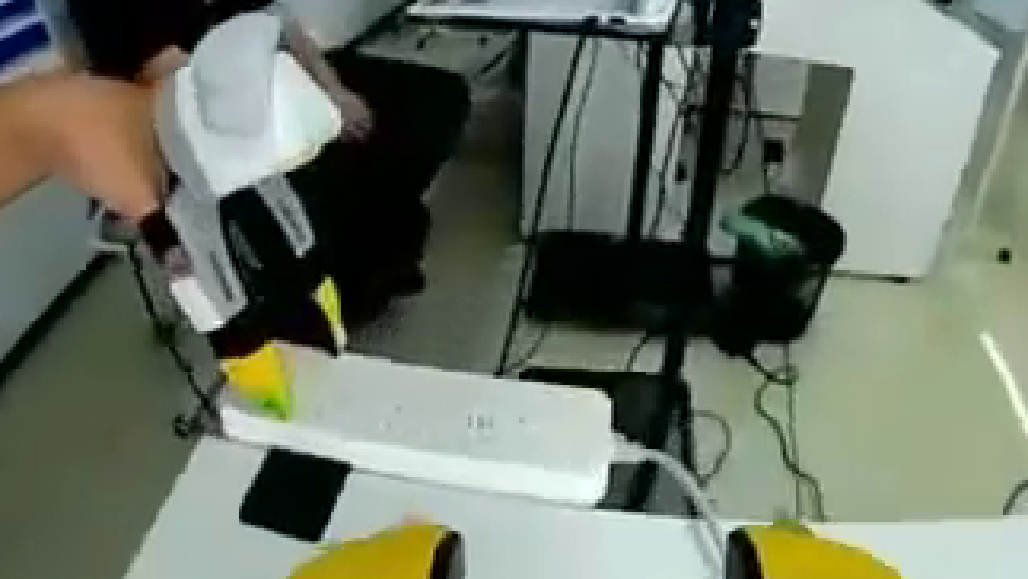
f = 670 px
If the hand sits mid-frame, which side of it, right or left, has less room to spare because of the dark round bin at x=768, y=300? Right
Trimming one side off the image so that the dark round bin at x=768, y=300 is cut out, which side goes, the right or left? Right
